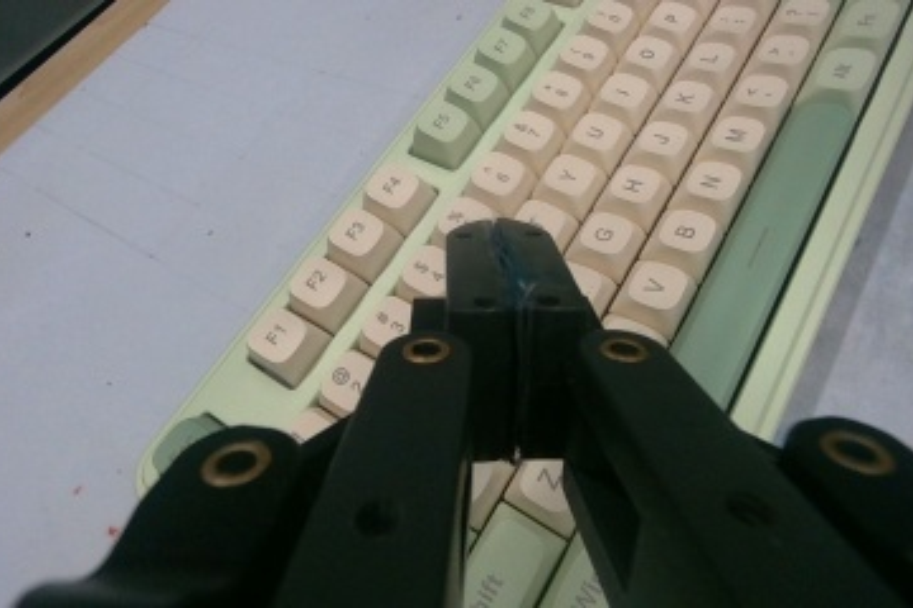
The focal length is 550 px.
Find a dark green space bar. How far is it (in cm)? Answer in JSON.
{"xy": [739, 297], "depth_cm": 13.9}
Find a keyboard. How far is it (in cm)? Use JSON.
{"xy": [668, 127], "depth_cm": 16.7}
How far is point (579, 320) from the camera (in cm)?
8.3
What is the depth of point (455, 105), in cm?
18.6
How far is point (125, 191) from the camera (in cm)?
26.3
